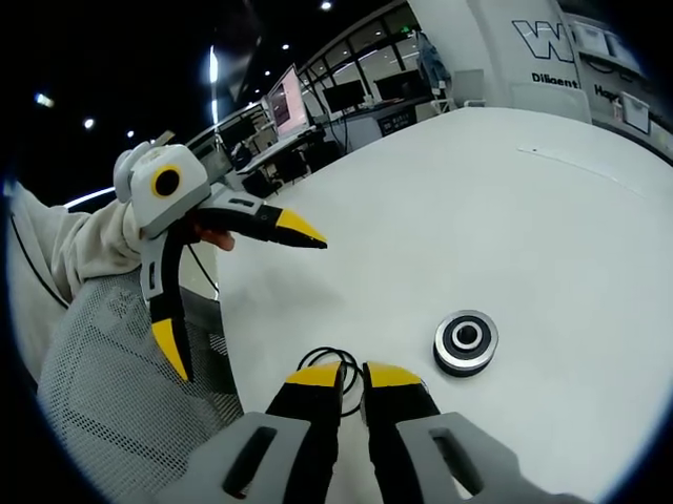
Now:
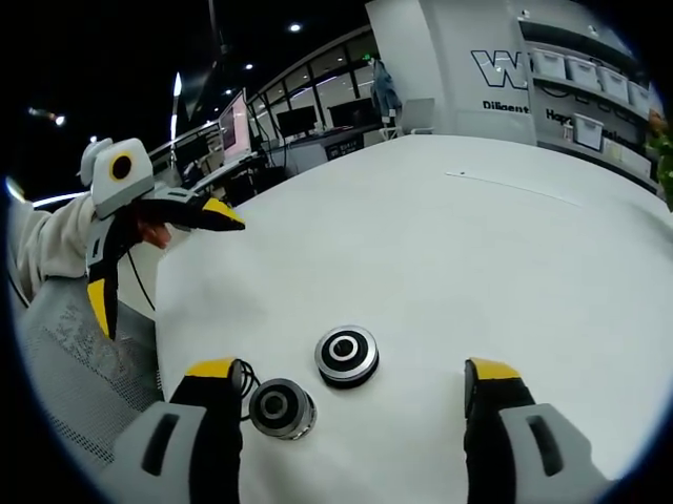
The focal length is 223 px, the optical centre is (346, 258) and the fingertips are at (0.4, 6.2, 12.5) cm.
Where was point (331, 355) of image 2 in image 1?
[454, 342]
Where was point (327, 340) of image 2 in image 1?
[448, 325]
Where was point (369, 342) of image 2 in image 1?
[492, 330]
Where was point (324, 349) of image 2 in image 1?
[445, 334]
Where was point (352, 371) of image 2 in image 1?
[474, 360]
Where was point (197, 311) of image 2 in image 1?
[265, 300]
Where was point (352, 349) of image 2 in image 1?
[476, 336]
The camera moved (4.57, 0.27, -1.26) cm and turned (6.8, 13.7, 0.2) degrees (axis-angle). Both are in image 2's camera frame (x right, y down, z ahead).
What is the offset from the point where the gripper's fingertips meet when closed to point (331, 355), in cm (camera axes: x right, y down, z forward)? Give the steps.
Match in image 1: (454, 342)
Lens distortion: too large to triangulate
Estimated depth ≈ 13.2 cm
Right of the camera ≈ -1.0 cm
Down from the camera ≈ 6.1 cm
Offset = (right, down, depth) - fingertips = (-1.0, 6.1, 13.2) - (0.4, 6.2, 12.5) = (-1.4, -0.1, 0.7) cm
Would the fingertips close on that exact spot? maybe
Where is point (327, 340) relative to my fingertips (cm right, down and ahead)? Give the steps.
Match in image 1: (448, 325)
Lens distortion: too large to triangulate
Estimated depth ≈ 14.3 cm
Right of the camera ≈ -1.3 cm
Down from the camera ≈ 5.5 cm
Offset = (right, down, depth) - fingertips = (-1.3, 5.5, 14.3) - (0.4, 6.2, 12.5) = (-1.7, -0.7, 1.8) cm
Would the fingertips close on that exact spot? no
